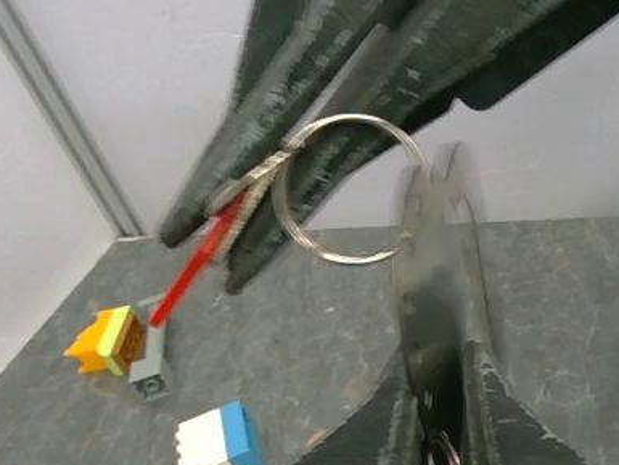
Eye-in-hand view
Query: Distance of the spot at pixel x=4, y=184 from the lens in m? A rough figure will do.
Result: 0.91 meters.
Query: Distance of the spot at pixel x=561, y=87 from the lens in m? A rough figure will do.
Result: 0.71 meters.
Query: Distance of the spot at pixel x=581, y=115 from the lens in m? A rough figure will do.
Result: 0.72 meters.
